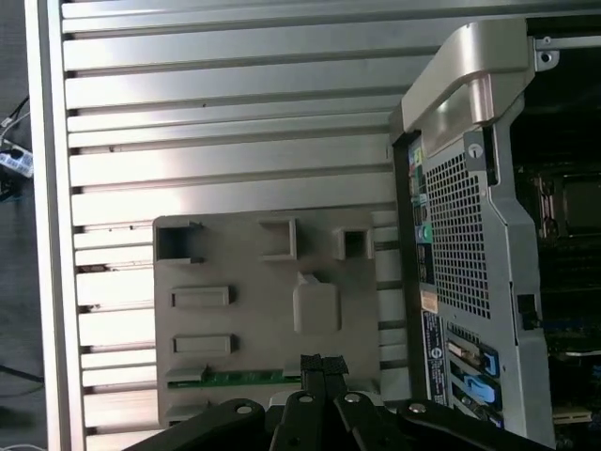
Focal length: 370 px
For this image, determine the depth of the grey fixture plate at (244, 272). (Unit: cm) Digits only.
36.4
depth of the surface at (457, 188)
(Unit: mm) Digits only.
263
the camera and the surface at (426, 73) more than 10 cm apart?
Yes.
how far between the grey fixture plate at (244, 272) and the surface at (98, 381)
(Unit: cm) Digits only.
18.1
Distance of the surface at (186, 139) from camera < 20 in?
Yes.
